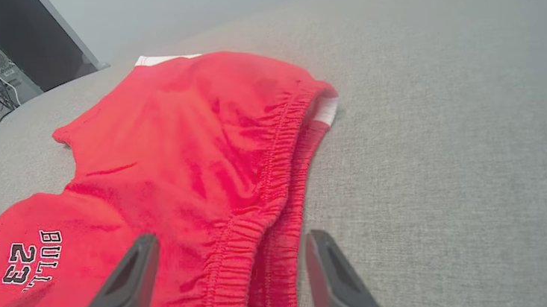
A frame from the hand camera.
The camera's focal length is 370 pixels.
The surface at <372, 122> is how far from the camera?
The camera is 9.3 in from the surface at <372, 122>.
The surface at <45, 53> is how far from the camera?
The camera is 59.3 in from the surface at <45, 53>.
The surface at <242, 278> is how far from the camera?
The camera is 5.7 in from the surface at <242, 278>.
